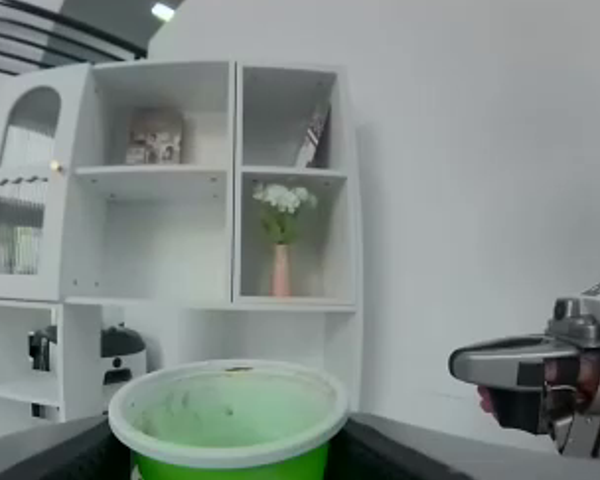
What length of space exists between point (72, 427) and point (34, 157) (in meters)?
0.82

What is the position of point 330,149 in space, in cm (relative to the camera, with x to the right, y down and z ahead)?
(9.0, -25.4, 84.7)

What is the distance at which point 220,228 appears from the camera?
0.88m

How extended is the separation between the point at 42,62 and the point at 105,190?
2.23m

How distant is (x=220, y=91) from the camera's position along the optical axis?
83.3cm

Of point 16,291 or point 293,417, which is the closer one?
point 293,417

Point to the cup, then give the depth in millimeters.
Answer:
[227,479], 68 millimeters

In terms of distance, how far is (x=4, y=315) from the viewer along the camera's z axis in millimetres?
561

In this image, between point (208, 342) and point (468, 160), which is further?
point (208, 342)

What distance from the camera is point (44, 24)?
5.445ft

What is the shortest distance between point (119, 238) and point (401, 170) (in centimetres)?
86.8

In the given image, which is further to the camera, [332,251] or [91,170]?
[332,251]

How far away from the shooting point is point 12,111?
55.8 centimetres

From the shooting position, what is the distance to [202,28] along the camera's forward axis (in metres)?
1.82

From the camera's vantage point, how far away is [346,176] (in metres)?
0.73

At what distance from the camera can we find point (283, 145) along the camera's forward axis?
0.96m

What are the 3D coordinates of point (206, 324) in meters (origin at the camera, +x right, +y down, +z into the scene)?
(-0.435, 0.404, 1.321)

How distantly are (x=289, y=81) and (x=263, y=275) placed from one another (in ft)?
1.80
